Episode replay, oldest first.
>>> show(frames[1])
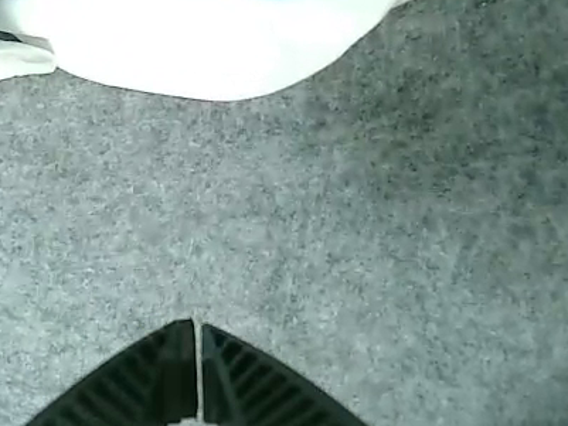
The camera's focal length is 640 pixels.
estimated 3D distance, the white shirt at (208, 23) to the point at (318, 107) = 0.053 m
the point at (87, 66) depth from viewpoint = 0.198 m
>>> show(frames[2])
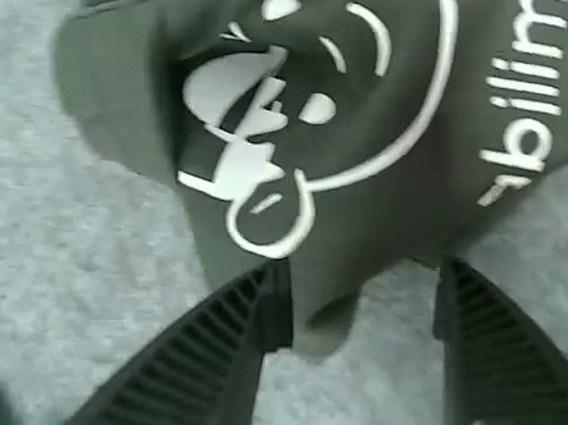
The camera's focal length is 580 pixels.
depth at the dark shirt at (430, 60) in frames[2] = 0.146 m
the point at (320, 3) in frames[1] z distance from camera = 0.151 m
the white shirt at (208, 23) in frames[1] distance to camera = 0.163 m
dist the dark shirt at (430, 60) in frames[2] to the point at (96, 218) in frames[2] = 0.161 m
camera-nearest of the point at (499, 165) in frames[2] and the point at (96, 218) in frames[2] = the point at (499, 165) in frames[2]
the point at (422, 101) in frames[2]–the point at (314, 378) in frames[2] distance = 0.126 m
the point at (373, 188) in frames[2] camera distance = 0.150 m
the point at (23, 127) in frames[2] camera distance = 0.257 m
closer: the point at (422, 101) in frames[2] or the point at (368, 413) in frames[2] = the point at (422, 101) in frames[2]
